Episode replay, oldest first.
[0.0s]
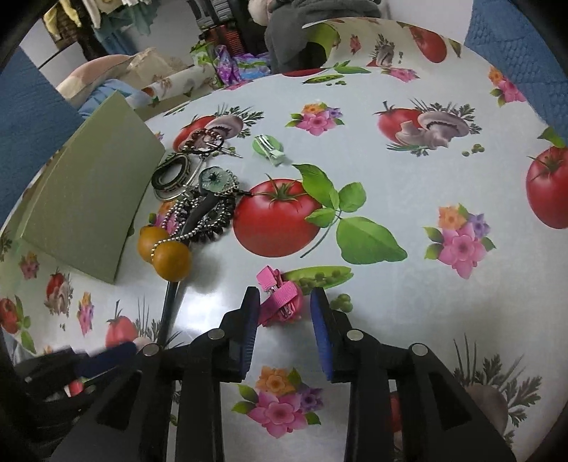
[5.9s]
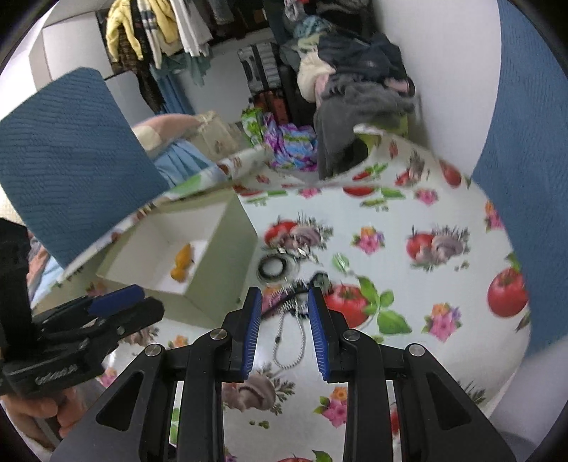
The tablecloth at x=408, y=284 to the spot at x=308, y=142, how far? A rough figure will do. 118 cm
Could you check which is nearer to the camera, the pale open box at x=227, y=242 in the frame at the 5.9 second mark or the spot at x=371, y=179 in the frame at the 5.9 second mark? The pale open box at x=227, y=242 in the frame at the 5.9 second mark
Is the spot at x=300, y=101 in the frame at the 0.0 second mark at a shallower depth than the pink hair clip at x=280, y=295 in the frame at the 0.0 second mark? No
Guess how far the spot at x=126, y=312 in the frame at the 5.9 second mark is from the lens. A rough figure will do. 11 cm
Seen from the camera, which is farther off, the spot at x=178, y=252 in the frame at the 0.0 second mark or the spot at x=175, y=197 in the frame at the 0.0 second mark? The spot at x=175, y=197 in the frame at the 0.0 second mark
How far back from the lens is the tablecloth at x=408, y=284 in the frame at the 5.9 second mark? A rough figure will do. 27 cm
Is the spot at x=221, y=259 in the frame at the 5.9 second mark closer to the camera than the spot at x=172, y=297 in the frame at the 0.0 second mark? No
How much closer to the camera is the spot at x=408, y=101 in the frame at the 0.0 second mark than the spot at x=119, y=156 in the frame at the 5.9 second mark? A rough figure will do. 19 cm
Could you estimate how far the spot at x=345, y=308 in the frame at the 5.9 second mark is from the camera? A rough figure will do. 27 cm
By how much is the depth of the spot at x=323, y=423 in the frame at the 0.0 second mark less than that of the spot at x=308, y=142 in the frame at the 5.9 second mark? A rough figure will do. 115 cm
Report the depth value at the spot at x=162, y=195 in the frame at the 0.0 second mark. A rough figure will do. 19 cm
